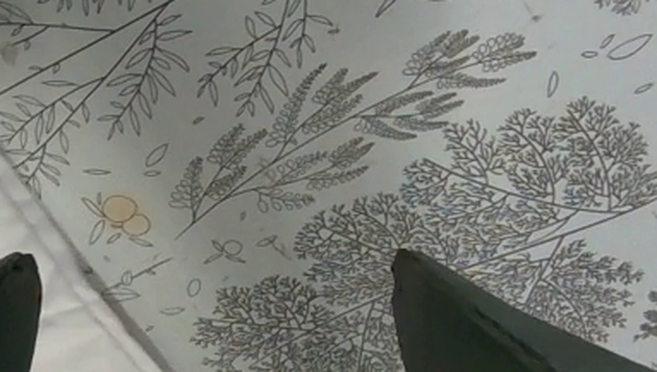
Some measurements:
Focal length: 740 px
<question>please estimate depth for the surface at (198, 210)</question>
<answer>21.8 cm.</answer>
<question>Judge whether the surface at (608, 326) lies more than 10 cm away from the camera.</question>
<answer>Yep.</answer>
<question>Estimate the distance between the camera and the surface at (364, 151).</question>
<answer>21.4 cm.</answer>
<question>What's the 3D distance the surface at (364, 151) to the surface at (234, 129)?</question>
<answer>3.8 cm.</answer>
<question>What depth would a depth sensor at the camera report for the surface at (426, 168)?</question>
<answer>22.0 cm.</answer>
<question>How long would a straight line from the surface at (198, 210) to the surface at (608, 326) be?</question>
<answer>14.6 cm.</answer>
